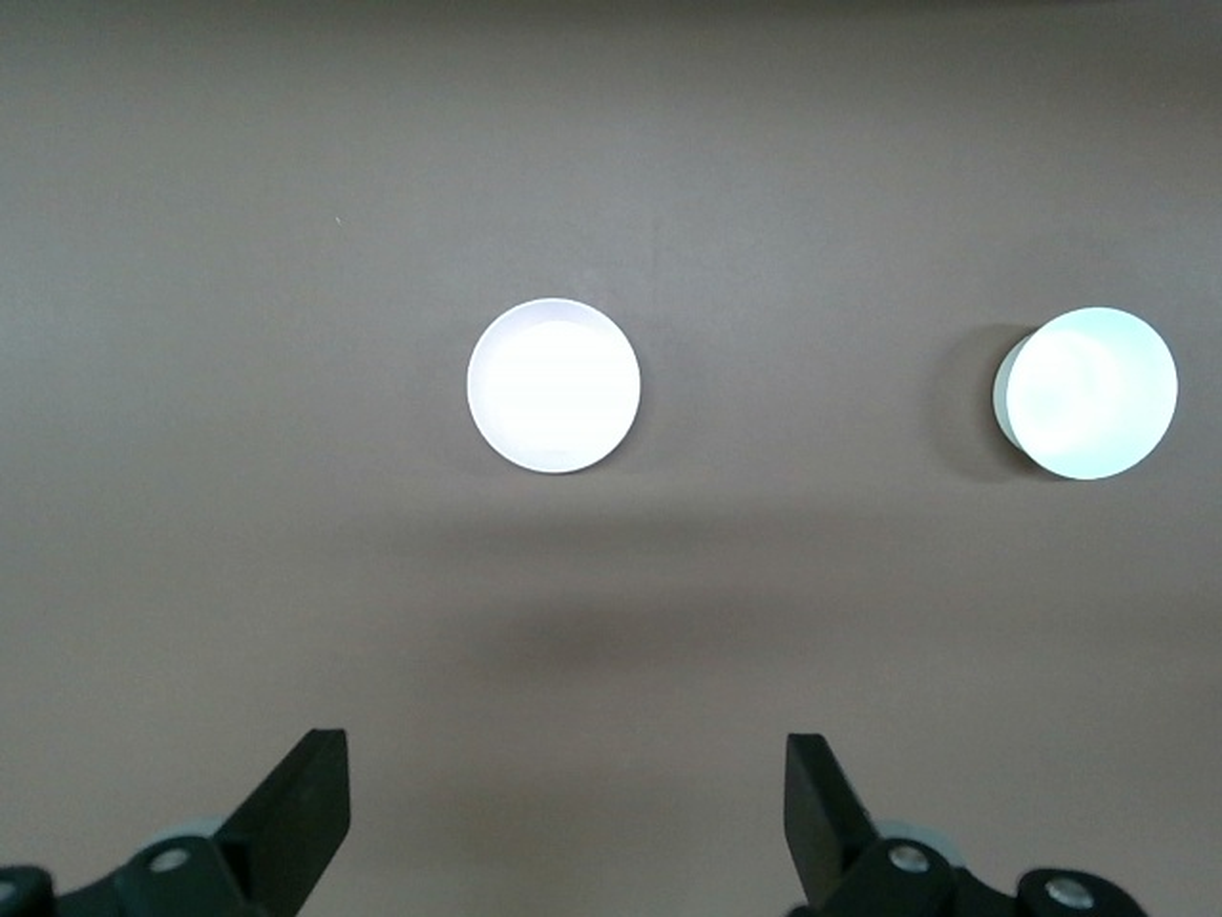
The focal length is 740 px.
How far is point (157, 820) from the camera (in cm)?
59.4
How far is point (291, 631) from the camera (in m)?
0.576
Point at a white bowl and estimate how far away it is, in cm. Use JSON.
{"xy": [1089, 396], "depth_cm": 54.4}
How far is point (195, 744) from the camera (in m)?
0.587
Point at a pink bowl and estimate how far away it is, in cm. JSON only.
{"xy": [556, 383], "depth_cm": 55.3}
